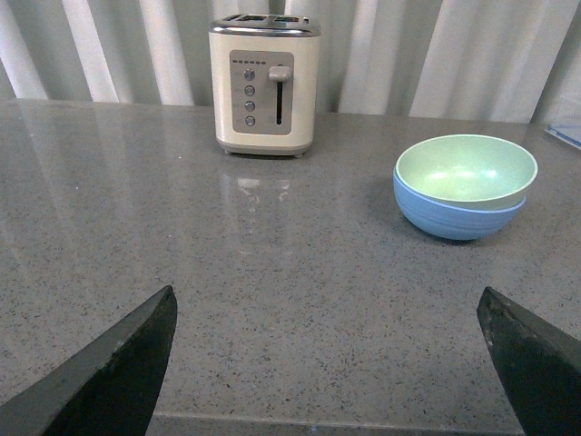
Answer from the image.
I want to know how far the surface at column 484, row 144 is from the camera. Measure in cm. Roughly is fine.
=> 41
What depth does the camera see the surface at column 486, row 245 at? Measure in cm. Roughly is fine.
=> 38
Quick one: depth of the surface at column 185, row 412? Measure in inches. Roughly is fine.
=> 9
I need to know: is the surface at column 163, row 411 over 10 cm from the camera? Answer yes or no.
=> yes
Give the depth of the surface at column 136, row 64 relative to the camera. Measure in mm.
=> 781
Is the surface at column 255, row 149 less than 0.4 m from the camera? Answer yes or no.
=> no
